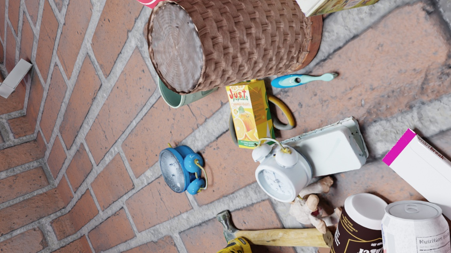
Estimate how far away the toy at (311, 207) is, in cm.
61.7
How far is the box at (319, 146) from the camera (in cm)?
59.3
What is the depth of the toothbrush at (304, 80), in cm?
58.2
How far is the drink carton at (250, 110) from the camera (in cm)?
64.6
